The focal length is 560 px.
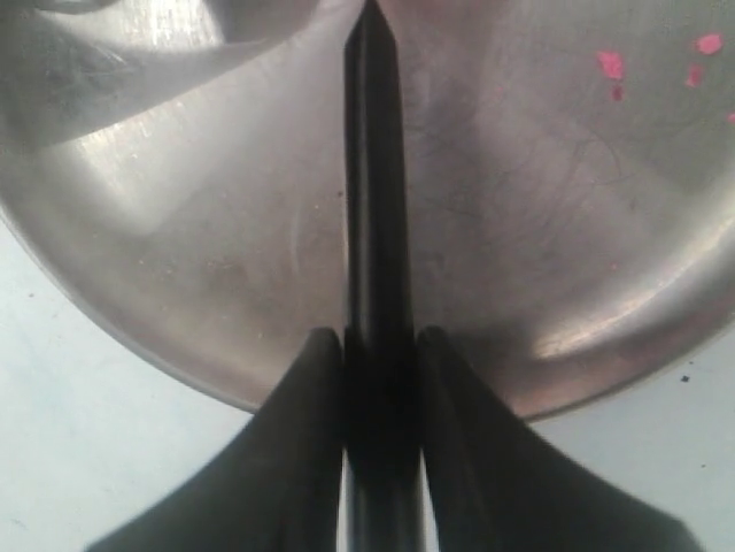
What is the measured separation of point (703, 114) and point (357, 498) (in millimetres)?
122

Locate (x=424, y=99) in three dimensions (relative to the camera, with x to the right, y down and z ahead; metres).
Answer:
(0.016, -0.040, 0.151)

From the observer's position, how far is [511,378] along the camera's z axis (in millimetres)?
160

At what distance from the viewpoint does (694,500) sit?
17.8 centimetres

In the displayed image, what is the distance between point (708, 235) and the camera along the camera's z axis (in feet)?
0.477

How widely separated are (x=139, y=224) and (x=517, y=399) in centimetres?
12.2

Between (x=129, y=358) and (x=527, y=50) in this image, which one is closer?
(x=527, y=50)

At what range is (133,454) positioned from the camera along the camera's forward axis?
0.210 meters

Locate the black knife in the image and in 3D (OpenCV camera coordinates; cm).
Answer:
(373,173), at (0.2, -1.8, 13.2)

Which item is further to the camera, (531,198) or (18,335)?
(18,335)

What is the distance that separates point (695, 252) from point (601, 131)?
0.039 metres

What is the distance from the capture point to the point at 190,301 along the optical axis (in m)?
0.174

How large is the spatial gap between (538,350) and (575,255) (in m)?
0.028

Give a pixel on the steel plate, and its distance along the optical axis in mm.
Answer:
(173, 231), 171 mm

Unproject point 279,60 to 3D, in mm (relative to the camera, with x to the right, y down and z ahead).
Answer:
(-24, -52, 157)

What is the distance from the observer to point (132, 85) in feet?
0.542

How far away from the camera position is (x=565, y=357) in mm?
156

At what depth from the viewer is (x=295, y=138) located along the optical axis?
16.0cm

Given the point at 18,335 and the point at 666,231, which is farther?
the point at 18,335
